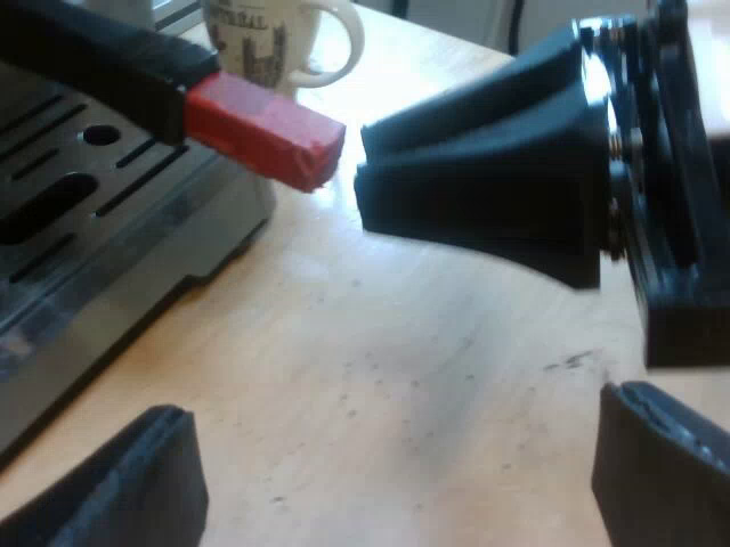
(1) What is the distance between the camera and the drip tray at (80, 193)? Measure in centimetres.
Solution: ~32.7 centimetres
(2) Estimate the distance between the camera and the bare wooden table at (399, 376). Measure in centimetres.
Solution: ~33.4 centimetres
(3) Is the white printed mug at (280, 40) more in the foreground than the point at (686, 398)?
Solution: no
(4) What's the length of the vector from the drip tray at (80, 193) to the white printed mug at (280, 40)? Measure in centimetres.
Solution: ~16.9 centimetres
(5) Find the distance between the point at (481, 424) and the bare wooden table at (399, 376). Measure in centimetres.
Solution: ~4.5 centimetres
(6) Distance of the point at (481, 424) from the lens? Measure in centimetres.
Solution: ~32.0 centimetres
